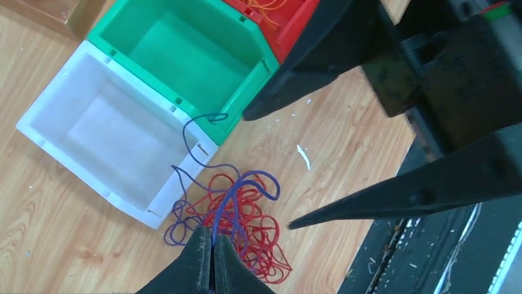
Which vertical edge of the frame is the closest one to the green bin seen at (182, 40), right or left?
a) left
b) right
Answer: a)
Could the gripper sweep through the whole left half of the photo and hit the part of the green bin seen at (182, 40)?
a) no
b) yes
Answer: b)
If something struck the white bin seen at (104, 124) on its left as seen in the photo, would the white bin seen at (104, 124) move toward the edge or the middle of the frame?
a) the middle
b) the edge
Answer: a)
